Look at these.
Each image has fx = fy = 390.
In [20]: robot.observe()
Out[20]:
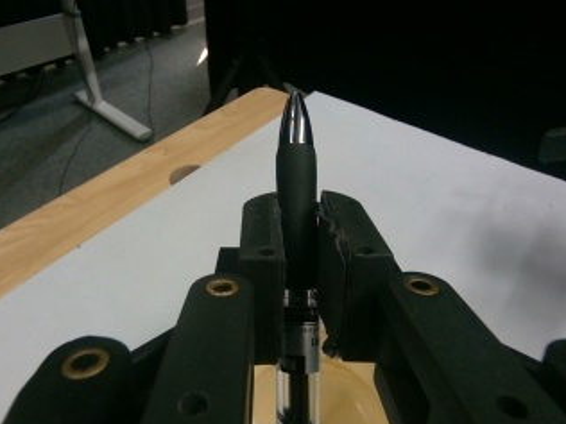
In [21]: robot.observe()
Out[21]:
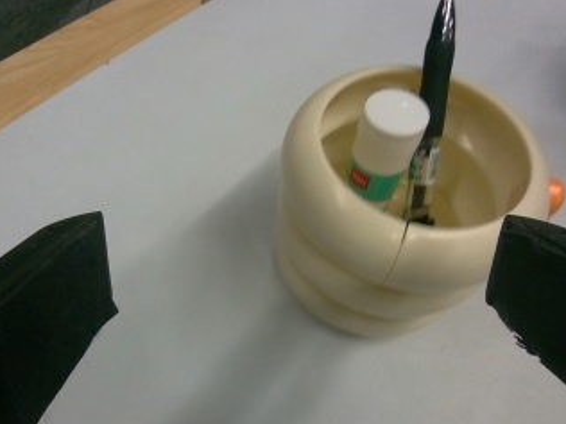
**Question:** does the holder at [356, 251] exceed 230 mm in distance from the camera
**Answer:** No.

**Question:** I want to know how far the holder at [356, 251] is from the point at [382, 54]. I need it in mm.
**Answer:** ~250 mm.

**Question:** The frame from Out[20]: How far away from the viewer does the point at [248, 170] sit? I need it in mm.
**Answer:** ~438 mm.

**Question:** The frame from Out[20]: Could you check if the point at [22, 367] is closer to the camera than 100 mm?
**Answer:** No.

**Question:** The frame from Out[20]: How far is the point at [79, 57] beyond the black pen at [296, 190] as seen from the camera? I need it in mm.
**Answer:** ~1444 mm.

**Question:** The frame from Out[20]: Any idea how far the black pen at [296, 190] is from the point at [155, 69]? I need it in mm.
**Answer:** ~2206 mm.

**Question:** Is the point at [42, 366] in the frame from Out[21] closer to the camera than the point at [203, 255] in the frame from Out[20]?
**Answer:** Yes.

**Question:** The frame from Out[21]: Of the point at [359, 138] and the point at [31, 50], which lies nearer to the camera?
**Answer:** The point at [359, 138].

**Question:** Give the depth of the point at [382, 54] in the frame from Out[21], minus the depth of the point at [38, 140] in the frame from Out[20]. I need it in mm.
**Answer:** -1194 mm.

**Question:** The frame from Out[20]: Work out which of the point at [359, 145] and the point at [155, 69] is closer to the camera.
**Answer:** The point at [359, 145].

